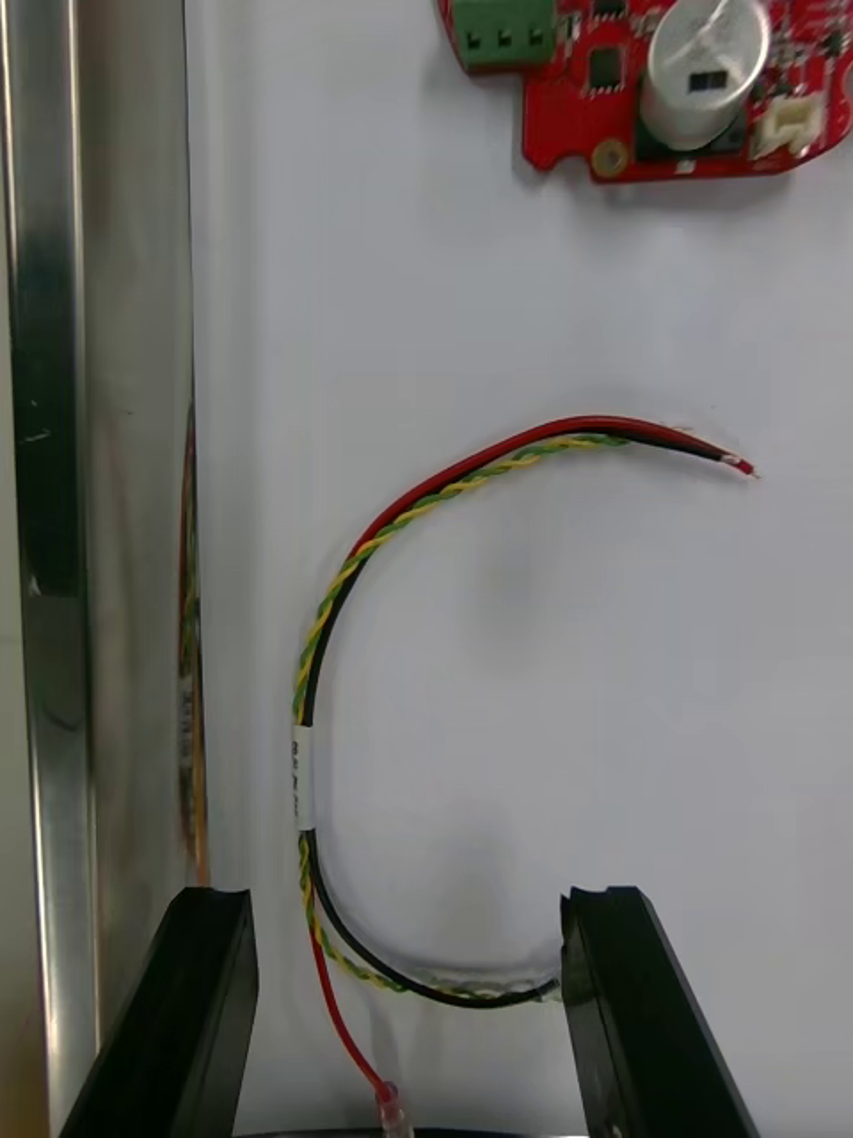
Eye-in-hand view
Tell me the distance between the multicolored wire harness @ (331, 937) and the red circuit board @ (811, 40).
0.187m
